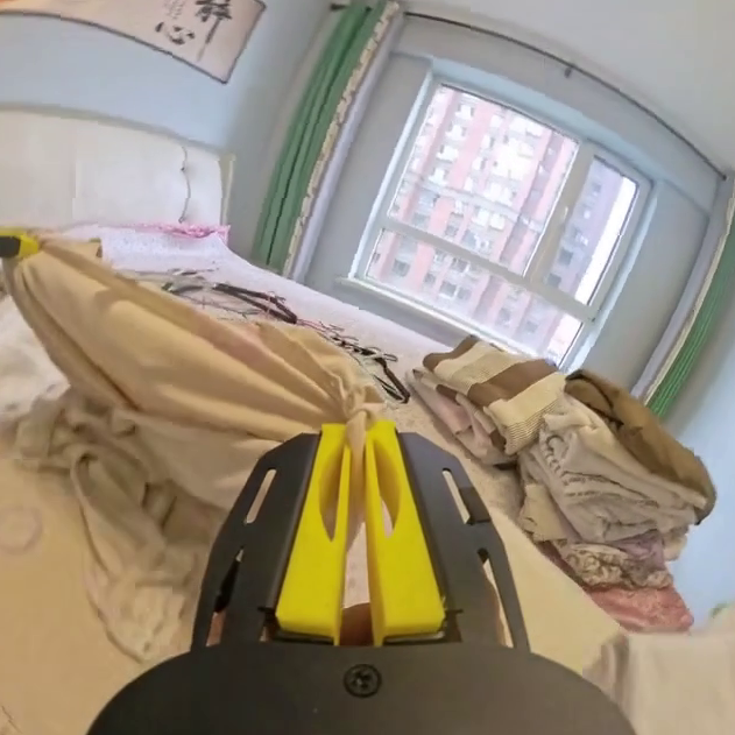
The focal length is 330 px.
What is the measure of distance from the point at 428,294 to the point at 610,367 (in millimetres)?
1605

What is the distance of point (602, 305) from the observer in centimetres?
226.8

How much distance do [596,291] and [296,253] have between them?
2.372 meters

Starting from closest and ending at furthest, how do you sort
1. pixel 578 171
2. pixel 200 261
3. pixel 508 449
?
pixel 508 449 → pixel 200 261 → pixel 578 171

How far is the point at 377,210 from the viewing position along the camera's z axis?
246.8 cm

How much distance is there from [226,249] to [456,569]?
2097mm

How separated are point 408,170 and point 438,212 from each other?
421 millimetres

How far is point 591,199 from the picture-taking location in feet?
6.962

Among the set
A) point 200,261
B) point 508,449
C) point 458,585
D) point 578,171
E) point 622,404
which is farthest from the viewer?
point 578,171

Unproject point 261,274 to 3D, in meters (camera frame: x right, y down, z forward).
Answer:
(-0.568, -0.520, 1.713)

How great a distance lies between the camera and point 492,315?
100.02 inches

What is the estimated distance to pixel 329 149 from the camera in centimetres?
213.2

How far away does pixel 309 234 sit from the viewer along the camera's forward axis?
7.710 ft

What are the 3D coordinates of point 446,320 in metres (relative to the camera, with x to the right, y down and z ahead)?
(0.574, -0.351, 2.361)

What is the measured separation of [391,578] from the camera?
0.060 meters

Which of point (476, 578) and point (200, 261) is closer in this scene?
point (476, 578)

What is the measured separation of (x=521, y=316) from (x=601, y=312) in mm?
682

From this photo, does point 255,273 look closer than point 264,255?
Yes

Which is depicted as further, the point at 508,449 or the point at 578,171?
the point at 578,171

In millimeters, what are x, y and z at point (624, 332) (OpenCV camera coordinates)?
(2028, -368, 2144)

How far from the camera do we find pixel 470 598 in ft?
0.179

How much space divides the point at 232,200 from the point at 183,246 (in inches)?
30.59

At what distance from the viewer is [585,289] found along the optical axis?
91.90 inches
